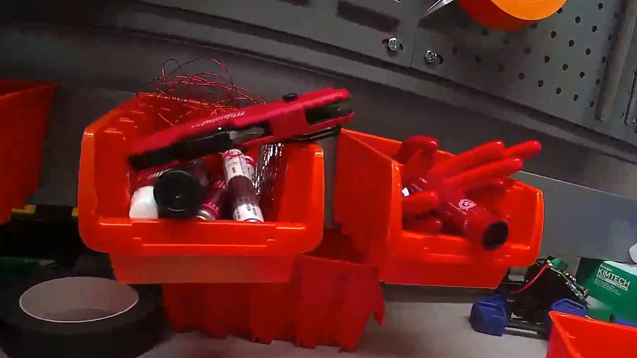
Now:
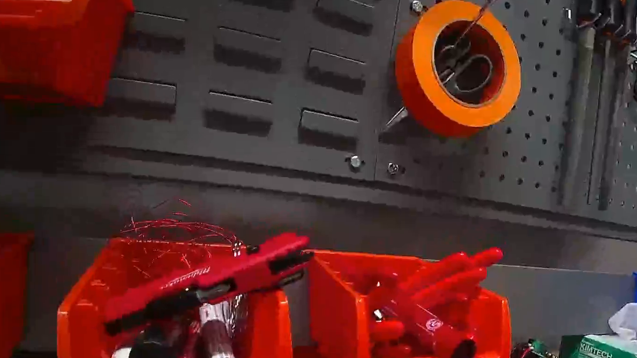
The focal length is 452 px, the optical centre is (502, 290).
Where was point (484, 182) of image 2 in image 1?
[522, 85]
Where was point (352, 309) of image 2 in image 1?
[386, 175]
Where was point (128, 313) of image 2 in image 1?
[155, 149]
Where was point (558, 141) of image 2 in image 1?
[602, 54]
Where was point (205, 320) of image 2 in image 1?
[231, 175]
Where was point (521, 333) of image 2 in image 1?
[541, 249]
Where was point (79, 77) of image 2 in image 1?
out of view
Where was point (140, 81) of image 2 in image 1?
out of view
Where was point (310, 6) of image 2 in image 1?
out of view
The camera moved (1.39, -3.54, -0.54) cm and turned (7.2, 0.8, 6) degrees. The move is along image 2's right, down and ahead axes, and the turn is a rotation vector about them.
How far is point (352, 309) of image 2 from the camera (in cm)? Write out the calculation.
In image 1: (386, 175)
Lens distortion: small
With the camera's turn undone = (386, 175) rotated by (-7.2, -0.8, -6) degrees = (374, 246)
Shift in y = 246 - 309 = -63 px
Pixels from centre = 246 - 290 = -44 px
Depth = (focal length * move down - pixels from centre * move ahead) / shift = (452 * (-3.54) - (-44) * (-0.54)) / (-63) = (-1600.08 - 23.76) / (-63) = -1623.84 / (-63) = 25.8 cm
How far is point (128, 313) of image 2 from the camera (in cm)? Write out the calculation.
In image 1: (155, 149)
Lens distortion: too large to triangulate
Depth: about 19.6 cm
